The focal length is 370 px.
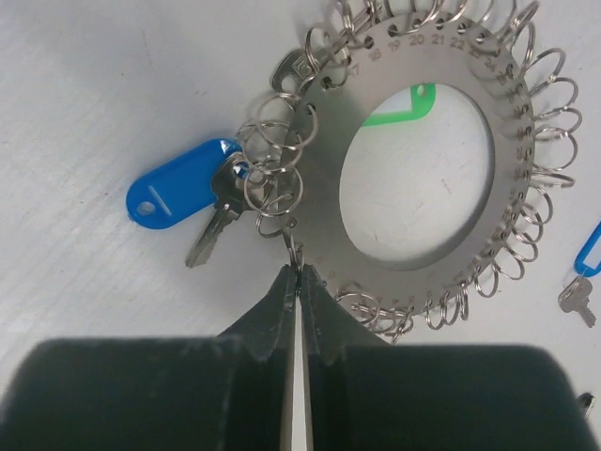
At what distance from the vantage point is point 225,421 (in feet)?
0.105

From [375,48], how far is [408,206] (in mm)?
73

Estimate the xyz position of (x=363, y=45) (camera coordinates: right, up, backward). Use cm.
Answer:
(2.4, 7.2, -14.2)

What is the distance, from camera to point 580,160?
20.4 centimetres

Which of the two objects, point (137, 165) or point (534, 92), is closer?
point (137, 165)

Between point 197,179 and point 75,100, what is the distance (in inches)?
1.83

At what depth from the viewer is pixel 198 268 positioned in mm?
155

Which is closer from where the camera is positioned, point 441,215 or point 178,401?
point 178,401

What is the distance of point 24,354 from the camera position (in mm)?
144

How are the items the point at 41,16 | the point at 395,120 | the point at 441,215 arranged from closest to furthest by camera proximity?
1. the point at 41,16
2. the point at 395,120
3. the point at 441,215

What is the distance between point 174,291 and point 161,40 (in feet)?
0.314

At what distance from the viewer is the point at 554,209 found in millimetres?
211

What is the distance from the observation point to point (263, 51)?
134 mm

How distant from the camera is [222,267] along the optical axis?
0.158m

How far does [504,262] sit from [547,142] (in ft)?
0.229

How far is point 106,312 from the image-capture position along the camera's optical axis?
0.148 metres

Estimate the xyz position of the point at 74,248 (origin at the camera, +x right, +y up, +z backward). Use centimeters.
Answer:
(-8.5, -0.7, -13.6)
